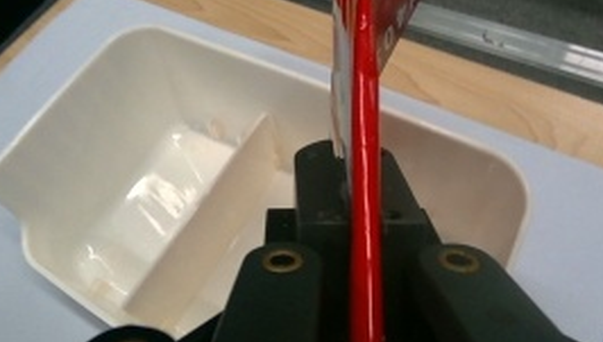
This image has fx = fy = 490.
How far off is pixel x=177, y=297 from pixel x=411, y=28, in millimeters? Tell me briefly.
The Euclidean distance from pixel x=411, y=28 to pixel x=177, y=297 measures 1104 millimeters.

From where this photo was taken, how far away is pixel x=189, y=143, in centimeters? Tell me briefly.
The depth of pixel x=189, y=143 is 34.4 centimeters.

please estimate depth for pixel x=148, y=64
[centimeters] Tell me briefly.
The z-distance from the camera to pixel x=148, y=64 is 29.8 centimeters.

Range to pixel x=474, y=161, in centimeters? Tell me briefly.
Seen from the camera, pixel x=474, y=161 lies at a depth of 22.2 centimeters.

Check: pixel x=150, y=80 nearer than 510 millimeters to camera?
Yes.

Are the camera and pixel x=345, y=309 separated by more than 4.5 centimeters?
Yes.

